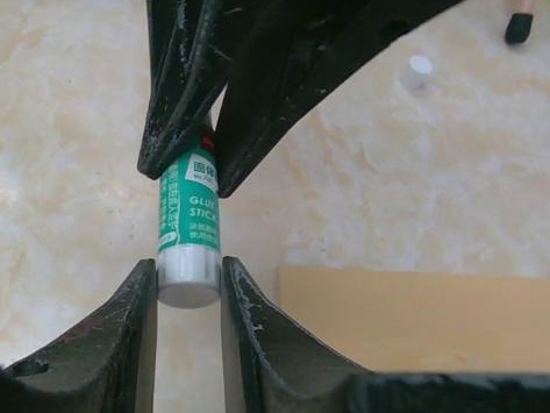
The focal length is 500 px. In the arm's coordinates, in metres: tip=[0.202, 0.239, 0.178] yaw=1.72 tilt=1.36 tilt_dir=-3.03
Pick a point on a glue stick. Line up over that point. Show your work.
Glue stick: pixel (188, 255)
Where the gripper would land: (191, 270)
Gap right in the picture ≈ -0.002 m
Gap up in the picture ≈ 0.001 m
Picture right, in the arm's axes = (cos(yaw), sin(yaw)) = (cos(1.72), sin(1.72)) = (-0.149, 0.989)
Picture up, in the arm's axes = (-sin(yaw), cos(yaw)) = (-0.989, -0.149)
Move = gap right × picture right + gap up × picture up = -0.002 × (-0.149, 0.989) + 0.001 × (-0.989, -0.149) = (-0.001, -0.002) m
New position = tip + move = (0.202, 0.239) + (-0.001, -0.002) = (0.201, 0.237) m
Length of the move = √((-0.001)² + (-0.002)²) = 0.002 m
Lined up before moving (within 0.02 m)? 0.002 < 0.02, so yes
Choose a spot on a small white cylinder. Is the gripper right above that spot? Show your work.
Small white cylinder: pixel (419, 69)
Where the gripper would land: (191, 270)
Gap right in the picture ≈ 0.206 m
Gap up in the picture ≈ 0.235 m
Picture right, in the arm's axes = (cos(yaw), sin(yaw)) = (cos(1.72), sin(1.72)) = (-0.149, 0.989)
Picture up, in the arm's axes = (-sin(yaw), cos(yaw)) = (-0.989, -0.149)
Move = gap right × picture right + gap up × picture up = 0.206 × (-0.149, 0.989) + 0.235 × (-0.989, -0.149) = (-0.263, 0.169) m
New position = tip + move = (0.202, 0.239) + (-0.263, 0.169) = (-0.061, 0.408) m
Length of the move = √((-0.263)² + 0.169²) = 0.313 m
Lined up (within 0.02 m)? 0.313 ≥ 0.02, so no
